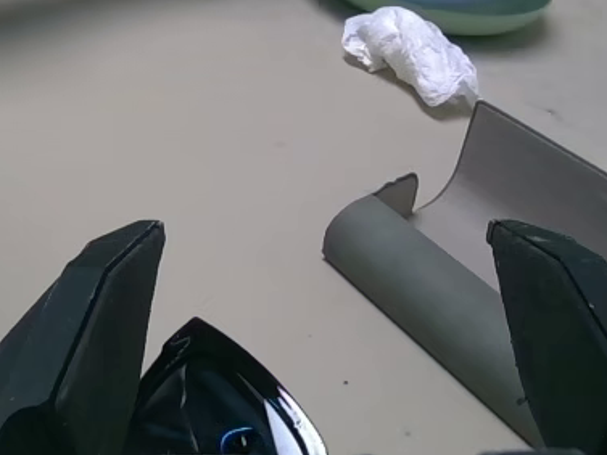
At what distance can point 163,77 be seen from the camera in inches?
13.46

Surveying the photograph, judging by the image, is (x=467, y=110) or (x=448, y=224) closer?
(x=448, y=224)

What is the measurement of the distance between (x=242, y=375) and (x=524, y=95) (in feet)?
0.973

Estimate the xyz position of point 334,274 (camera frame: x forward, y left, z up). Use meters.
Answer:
(0.255, -0.012, -0.018)

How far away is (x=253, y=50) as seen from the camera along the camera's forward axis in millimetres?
386

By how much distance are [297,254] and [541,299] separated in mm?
157

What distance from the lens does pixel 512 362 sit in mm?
214

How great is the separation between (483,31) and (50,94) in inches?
11.61

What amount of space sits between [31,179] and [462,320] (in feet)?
0.590

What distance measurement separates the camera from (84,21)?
1.225 ft

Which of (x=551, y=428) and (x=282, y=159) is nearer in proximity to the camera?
(x=551, y=428)

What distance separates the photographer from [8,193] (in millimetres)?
250

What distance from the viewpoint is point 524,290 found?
113 mm

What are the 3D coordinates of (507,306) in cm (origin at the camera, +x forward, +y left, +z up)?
(11.9, -3.7, -1.4)

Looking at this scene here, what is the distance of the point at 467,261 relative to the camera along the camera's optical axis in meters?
0.274

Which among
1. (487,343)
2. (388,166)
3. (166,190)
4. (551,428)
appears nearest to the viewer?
(551,428)

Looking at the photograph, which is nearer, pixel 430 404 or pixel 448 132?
pixel 430 404

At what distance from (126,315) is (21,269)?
138 millimetres

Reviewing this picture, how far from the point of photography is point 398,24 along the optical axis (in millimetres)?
376

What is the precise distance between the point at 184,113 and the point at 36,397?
0.843ft

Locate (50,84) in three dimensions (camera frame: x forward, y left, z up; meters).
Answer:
(0.316, 0.130, 0.074)

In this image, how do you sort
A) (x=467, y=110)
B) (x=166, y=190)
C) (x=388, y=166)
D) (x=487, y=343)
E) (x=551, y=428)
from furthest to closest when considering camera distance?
(x=467, y=110) → (x=388, y=166) → (x=166, y=190) → (x=487, y=343) → (x=551, y=428)

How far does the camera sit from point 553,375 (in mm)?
102
